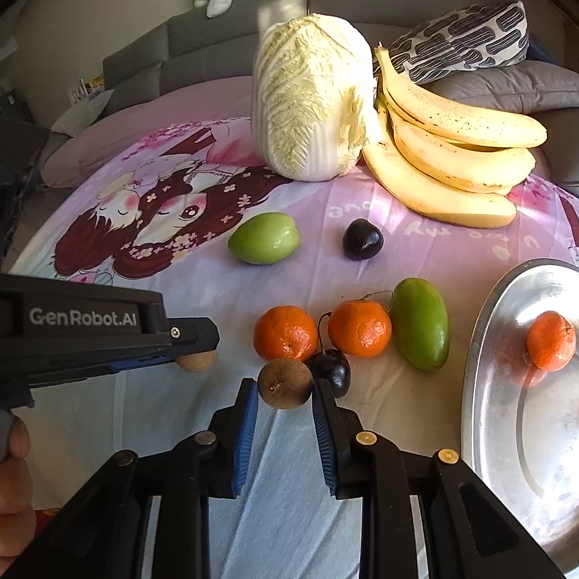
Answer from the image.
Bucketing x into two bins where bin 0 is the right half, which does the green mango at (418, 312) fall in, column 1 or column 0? Column 0
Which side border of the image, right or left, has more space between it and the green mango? Left
